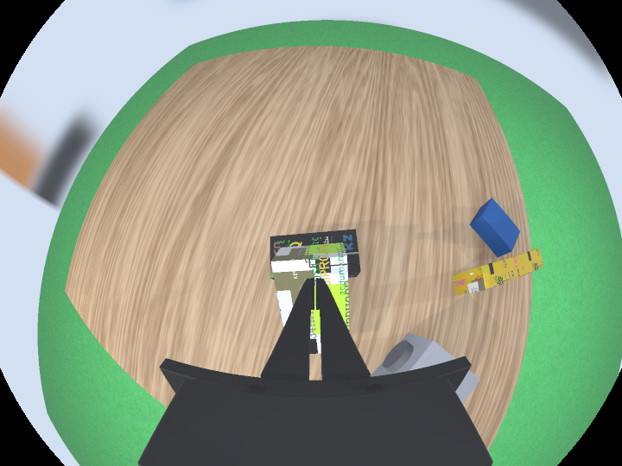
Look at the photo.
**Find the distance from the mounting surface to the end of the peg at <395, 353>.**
0.8 cm

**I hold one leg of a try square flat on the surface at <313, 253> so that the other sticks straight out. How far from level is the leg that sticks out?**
33 deg

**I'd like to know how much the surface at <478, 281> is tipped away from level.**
90 deg

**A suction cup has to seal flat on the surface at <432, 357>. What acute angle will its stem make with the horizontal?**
90 deg

